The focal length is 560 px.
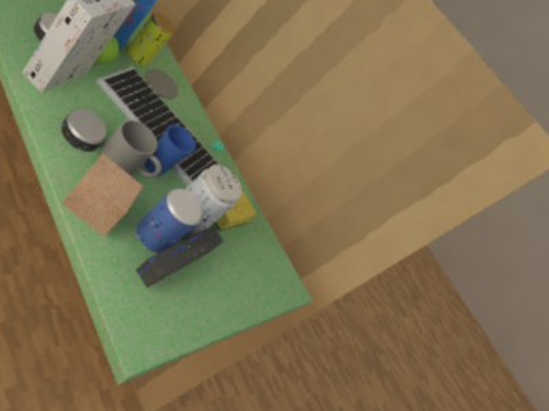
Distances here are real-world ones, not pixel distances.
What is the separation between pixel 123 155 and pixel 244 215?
0.985 feet

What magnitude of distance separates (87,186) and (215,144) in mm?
475

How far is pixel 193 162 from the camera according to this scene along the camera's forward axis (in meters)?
1.223

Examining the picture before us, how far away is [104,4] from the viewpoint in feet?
3.188

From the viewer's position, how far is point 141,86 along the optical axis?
4.076ft

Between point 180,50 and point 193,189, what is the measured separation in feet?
2.541

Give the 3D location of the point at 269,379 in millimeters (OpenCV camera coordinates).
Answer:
(-30, 685, 2388)

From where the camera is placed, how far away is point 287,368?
2493 mm

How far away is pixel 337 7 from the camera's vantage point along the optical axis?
1.347 m

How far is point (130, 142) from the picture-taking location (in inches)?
43.69

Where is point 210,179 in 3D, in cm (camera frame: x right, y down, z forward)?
(-11.7, -4.6, 102.3)

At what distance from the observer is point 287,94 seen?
1459mm

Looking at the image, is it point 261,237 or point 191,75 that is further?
point 191,75

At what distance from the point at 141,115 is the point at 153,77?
172 mm

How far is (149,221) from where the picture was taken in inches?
39.11
